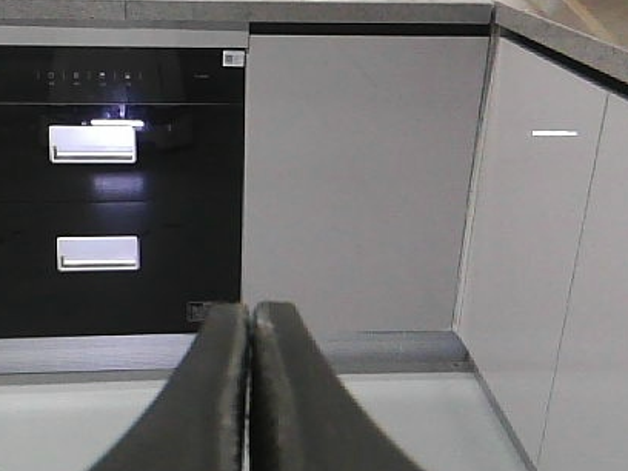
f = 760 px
How much distance separates the camera from point [627, 105]?
a: 0.52 m b: 2.01 m c: 3.95 m d: 1.02 m

d

Could you estimate how far point [200, 85] is from the camera?
a: 2.88 m b: 5.84 m c: 0.70 m d: 1.42 m

d

Kindly provide the distance between point [596, 402] and point [254, 88].
a: 0.49 m b: 0.78 m c: 1.22 m

b

Point [156, 117] and point [588, 191]: distance?
a: 1.60 m b: 1.11 m c: 0.78 m d: 2.31 m

c

Say the depth of point [588, 191].
a: 1.12 m b: 1.79 m

a

From the camera's point of view, which is nearer: point [254, 88] or point [596, 402]?
a: point [596, 402] b: point [254, 88]

a

If I'm looking through this camera, how far away is point [308, 34]?
a: 5.59 m b: 1.40 m c: 2.80 m d: 0.70 m

b

Estimate the distance from the camera to point [156, 117].
a: 1.44 m b: 0.78 m

a

